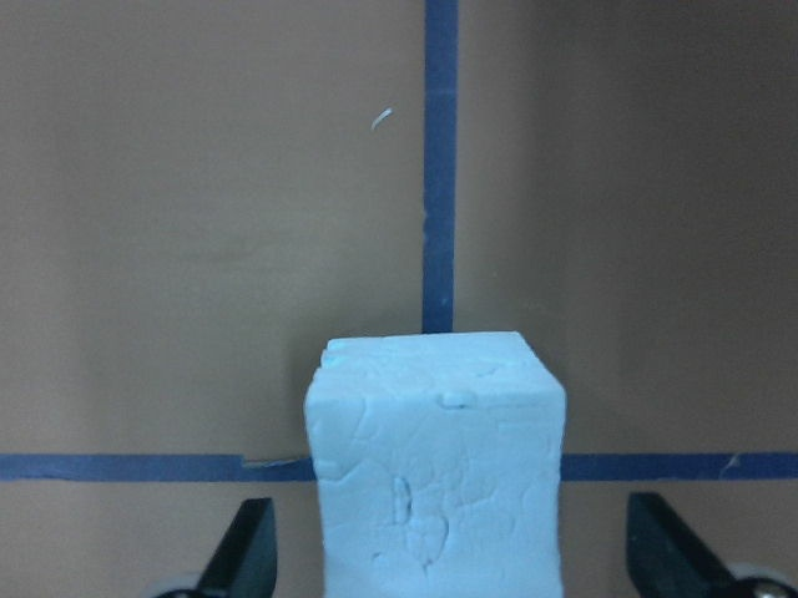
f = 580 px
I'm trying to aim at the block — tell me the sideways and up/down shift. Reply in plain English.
Move 0 cm to the left and 3 cm up to align with the block.
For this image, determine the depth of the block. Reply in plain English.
The camera is 13 cm from the block.
